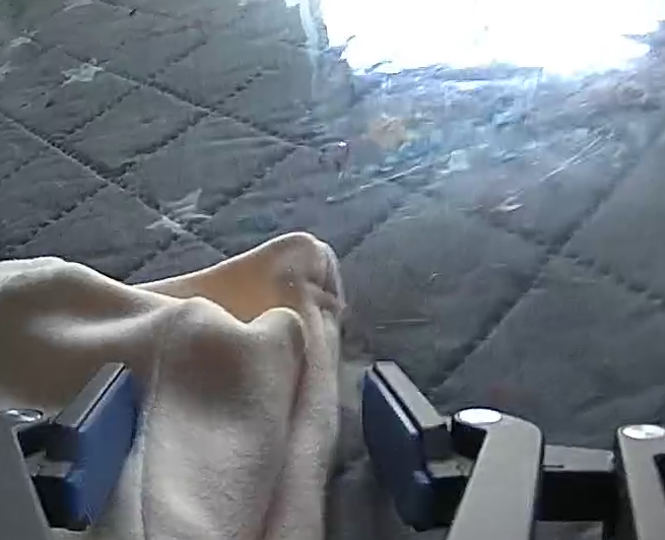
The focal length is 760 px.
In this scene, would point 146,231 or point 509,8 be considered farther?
point 509,8

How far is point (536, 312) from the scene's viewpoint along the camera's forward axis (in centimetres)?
18.2

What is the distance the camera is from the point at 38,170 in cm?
29.4

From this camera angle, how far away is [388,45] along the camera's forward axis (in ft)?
0.983

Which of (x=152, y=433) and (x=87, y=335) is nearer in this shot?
(x=152, y=433)

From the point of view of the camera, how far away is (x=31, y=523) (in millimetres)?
70

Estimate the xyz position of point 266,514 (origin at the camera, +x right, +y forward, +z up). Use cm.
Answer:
(-1.1, 13.5, -4.5)

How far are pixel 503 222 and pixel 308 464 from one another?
99mm

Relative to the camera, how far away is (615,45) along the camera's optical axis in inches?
10.33

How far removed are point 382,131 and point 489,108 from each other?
1.50 inches

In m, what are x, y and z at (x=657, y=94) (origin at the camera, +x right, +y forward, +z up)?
(0.111, 0.234, 0.056)

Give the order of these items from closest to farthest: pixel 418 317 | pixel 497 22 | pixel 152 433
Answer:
pixel 152 433 → pixel 418 317 → pixel 497 22

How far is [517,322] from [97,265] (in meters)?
0.132

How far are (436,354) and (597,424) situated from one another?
0.043 m

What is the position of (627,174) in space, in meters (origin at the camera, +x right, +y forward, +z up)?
(0.087, 0.210, 0.027)

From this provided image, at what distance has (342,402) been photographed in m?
0.154

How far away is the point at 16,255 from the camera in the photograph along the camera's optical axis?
24.9 cm

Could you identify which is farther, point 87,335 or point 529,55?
point 529,55

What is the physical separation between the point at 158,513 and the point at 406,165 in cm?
14.3

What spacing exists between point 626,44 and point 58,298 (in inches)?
8.57

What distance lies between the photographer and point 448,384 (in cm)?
17.2

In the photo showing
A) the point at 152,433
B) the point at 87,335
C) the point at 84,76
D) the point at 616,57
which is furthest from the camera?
the point at 84,76

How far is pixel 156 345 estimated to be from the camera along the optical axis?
0.154 m
